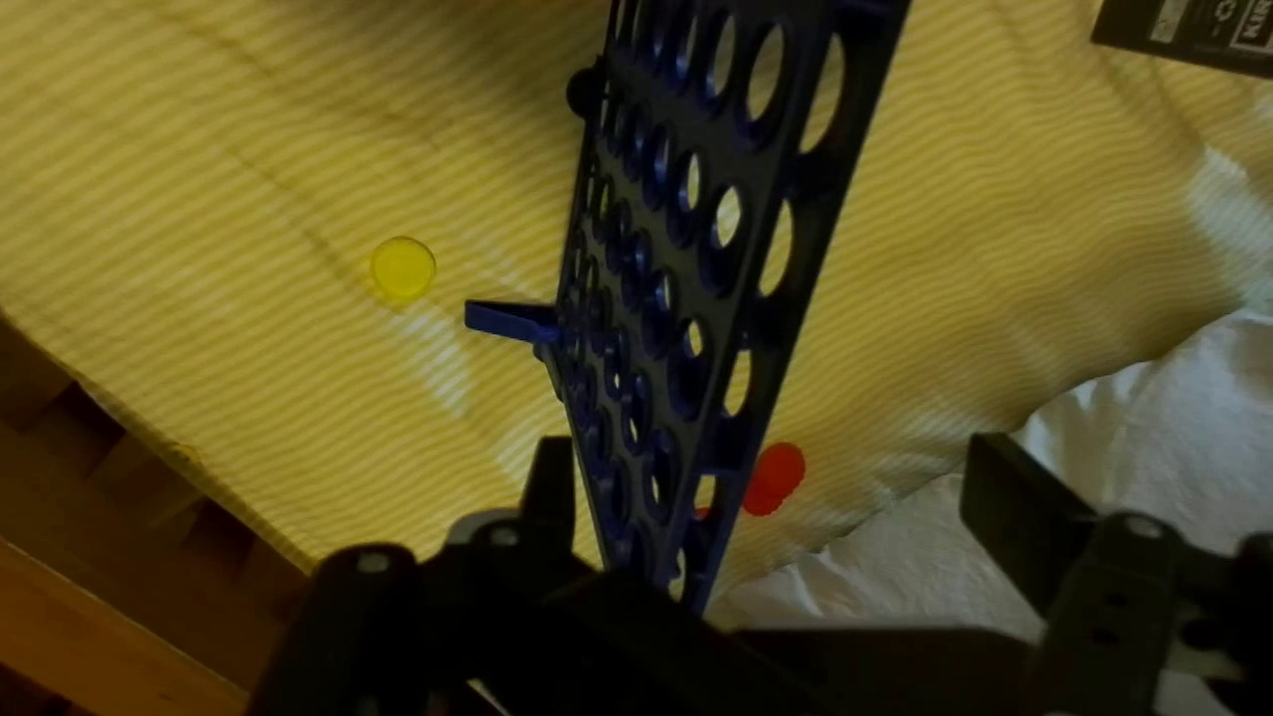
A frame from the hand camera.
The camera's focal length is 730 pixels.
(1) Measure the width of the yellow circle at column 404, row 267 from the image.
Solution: 3.2 centimeters
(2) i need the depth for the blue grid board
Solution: 22.3 centimeters
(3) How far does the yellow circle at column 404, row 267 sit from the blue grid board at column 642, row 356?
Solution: 20.5 centimeters
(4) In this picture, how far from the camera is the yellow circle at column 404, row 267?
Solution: 38.0 centimeters
